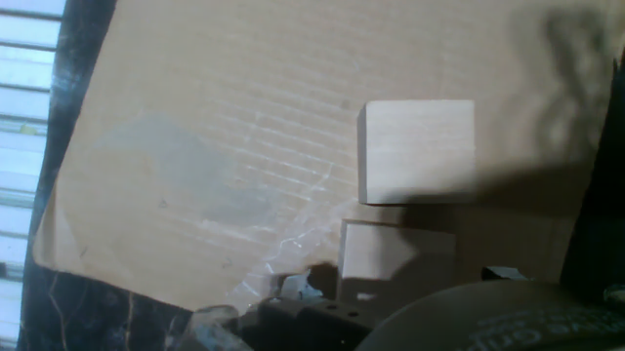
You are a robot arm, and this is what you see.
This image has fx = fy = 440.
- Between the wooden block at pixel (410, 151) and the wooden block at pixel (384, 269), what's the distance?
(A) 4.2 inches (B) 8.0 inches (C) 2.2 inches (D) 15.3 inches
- C
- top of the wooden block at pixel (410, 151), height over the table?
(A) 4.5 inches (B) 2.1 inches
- B
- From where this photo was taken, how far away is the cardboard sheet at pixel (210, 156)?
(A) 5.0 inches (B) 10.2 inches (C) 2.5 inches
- B
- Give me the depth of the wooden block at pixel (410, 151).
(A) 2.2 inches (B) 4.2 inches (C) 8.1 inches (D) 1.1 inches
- C
